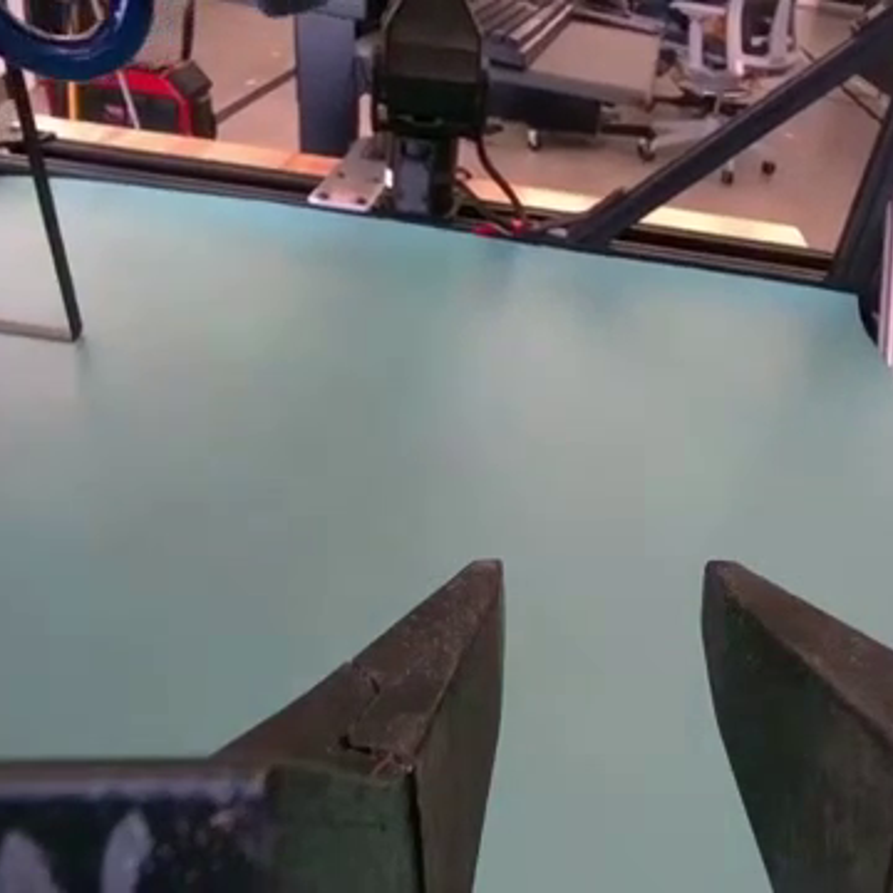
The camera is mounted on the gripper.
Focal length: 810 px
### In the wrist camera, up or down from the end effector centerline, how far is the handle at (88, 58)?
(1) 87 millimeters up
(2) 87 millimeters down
1

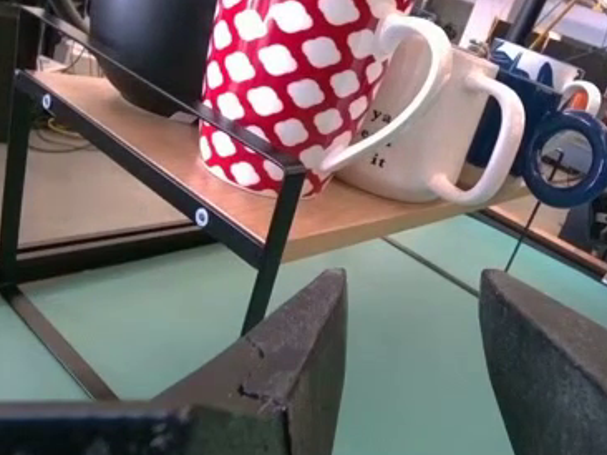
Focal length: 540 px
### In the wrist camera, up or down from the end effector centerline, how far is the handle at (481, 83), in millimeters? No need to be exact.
17 millimeters up

